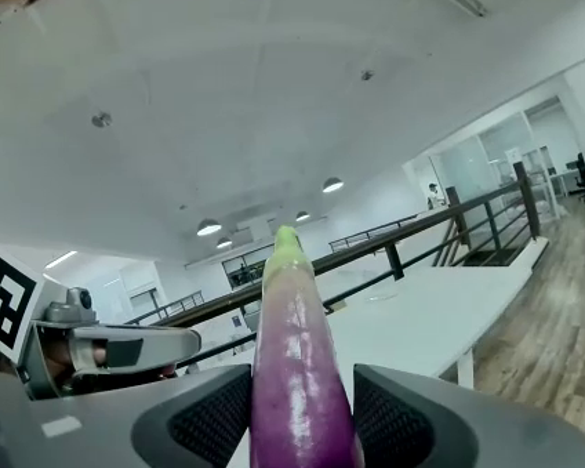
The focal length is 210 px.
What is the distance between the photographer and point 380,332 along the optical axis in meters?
0.614

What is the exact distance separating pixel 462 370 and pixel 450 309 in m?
0.445

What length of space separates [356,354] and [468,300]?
43.0cm

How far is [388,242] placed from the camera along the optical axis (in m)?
1.183

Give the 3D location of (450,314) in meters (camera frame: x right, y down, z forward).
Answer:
(0.501, 0.240, 0.523)

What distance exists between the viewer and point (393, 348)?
491 mm

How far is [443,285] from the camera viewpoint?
74.8 cm

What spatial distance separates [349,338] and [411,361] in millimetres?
274

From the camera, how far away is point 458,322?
459 millimetres

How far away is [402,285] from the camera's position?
3.138ft

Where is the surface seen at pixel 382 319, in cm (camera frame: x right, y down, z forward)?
(34.0, 31.6, 69.4)

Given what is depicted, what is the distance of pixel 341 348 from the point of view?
61.1cm

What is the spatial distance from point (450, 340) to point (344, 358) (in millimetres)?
310

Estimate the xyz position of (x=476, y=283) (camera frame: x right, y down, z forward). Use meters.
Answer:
(0.712, 0.170, 0.619)

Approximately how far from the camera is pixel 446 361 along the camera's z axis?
34.5 centimetres

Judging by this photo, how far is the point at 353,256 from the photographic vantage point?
3.642ft

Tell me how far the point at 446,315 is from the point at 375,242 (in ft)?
2.191
